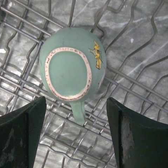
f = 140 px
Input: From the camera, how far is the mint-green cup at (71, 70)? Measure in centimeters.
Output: 12.3
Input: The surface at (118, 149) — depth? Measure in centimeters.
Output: 10.5
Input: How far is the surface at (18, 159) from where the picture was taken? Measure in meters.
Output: 0.080
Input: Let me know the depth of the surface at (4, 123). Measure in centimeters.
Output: 7.0
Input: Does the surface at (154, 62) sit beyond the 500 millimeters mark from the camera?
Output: no
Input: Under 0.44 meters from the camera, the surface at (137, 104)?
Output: yes
